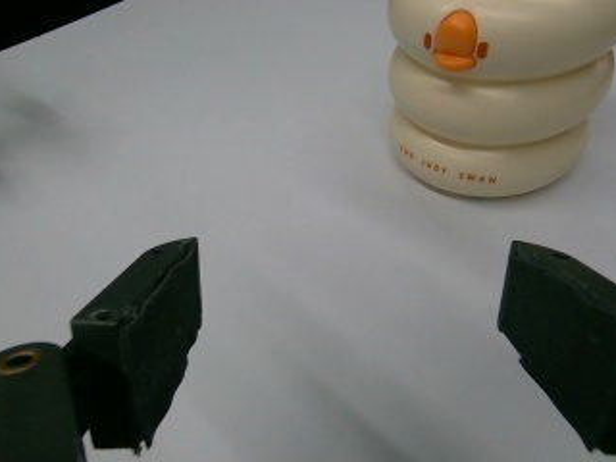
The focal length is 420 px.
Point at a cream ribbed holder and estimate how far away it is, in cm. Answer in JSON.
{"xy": [501, 64], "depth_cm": 16.0}
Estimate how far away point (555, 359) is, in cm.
7.9
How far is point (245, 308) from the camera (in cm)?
19.2
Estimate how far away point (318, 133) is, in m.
0.280
